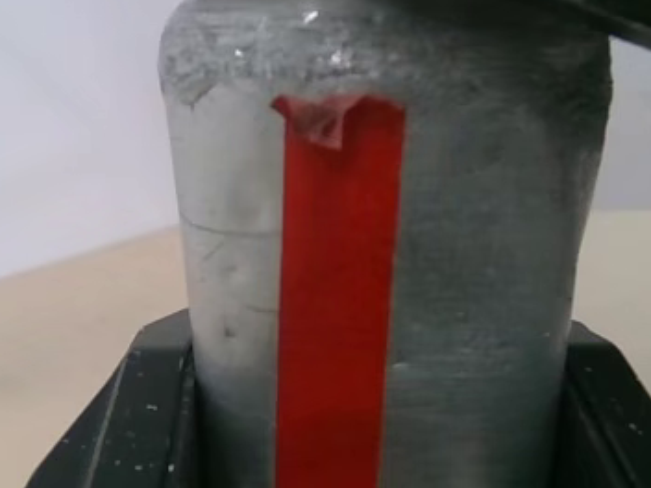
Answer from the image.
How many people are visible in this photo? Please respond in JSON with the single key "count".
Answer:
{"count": 0}
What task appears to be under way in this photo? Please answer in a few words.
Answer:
Grasping a cylindrical object
how far is the jar near (385, 300) from the spot at (391, 420) in real life
No need to be exact.
Answer:
Around 1 cm.
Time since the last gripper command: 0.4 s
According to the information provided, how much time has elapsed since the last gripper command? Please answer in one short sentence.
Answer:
The time elapsed since the last gripper command is 0.4 s.
need distance the spot at (389, 448) to the spot at (555, 337)
No need to be exact.
Answer:
Around 2 cm.
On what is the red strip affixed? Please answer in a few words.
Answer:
On the scuffed silver-grey object
